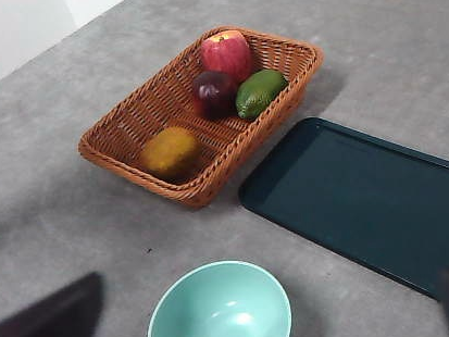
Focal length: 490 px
<question>Which one's closer to my fingers, the golden fruit or the mint-green bowl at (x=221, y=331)?</question>
<answer>The mint-green bowl</answer>
<question>What's the camera's distance to the plate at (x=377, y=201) (cm)?</question>
<answer>Roughly 53.0 centimeters</answer>
<question>how far sideways is the plate from the tool tip
I need it in cm.</question>
<answer>Right: 11.4 centimeters</answer>
